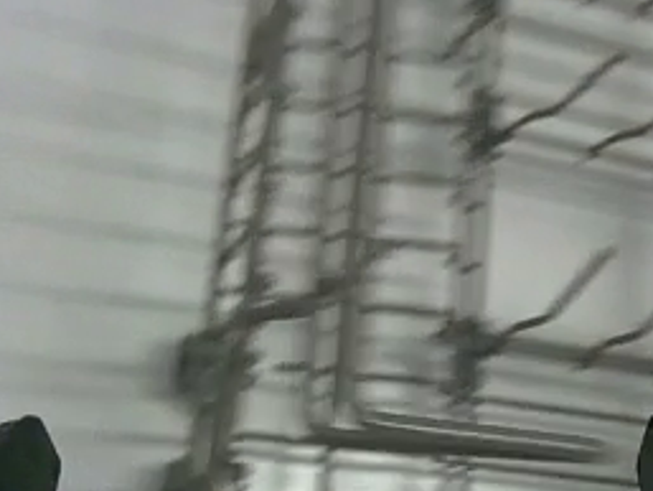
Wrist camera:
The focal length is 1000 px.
How far away from the viewer does point 128,166 sit? -> Its depth is about 45 cm.
Point 21,342 and point 598,204: how much farther off is the second one? -> 7 cm farther.
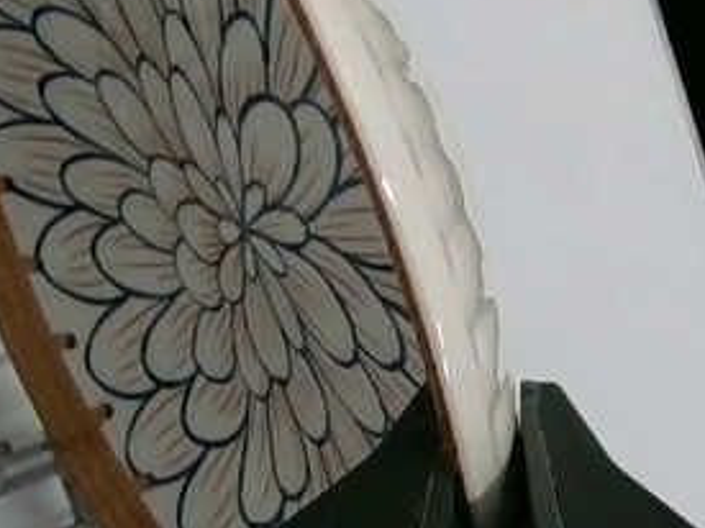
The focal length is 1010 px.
How far away from the viewer does point 91,249 sit? -> Its depth is about 25 cm.
Point 662,511 and point 142,290: how much farther off is the second one? -> 15 cm farther.
